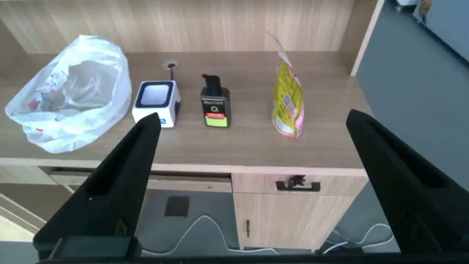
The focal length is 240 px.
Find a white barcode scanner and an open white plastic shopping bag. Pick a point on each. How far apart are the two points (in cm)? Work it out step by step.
White barcode scanner: pixel (156, 102), depth ≈ 58.2 cm
Open white plastic shopping bag: pixel (69, 81), depth ≈ 66.9 cm
Difference in the image plane ≈ 28.1 cm
Depth difference = 66.9 - 58.2 = 8.7 cm
Distance = √(difference in the image plane² + depth difference²) = √(28.1² + 8.7²) = 29.4 cm
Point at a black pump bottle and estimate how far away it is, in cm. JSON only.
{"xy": [213, 103], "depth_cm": 54.4}
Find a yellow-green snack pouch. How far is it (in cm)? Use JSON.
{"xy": [288, 93], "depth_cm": 50.4}
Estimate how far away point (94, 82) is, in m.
0.696
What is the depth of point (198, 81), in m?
0.736
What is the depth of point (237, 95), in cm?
69.0
